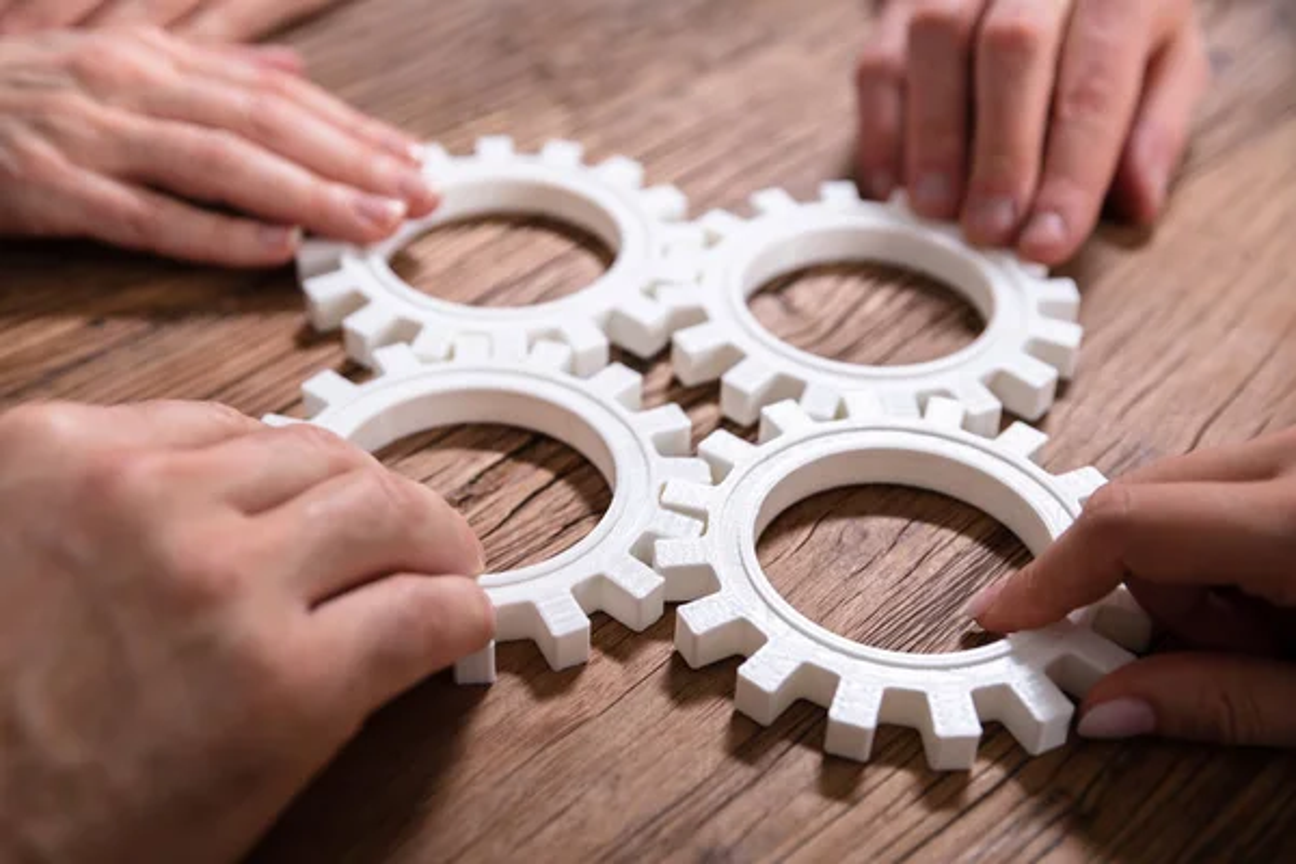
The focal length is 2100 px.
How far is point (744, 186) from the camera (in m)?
0.64
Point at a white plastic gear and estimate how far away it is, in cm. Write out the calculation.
Location: (858, 666)
Opposite edges: (664, 502), (1126, 662)
Apparent size = sqrt((1126 - 664)^2 + (662 - 502)^2) = 489 px
Real size ≈ 11.2 cm
Distance = focal length * real size / apparent size = 2100 * 11.2 / 489 = 48.1 cm
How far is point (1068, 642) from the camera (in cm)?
47.5
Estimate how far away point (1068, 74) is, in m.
0.61
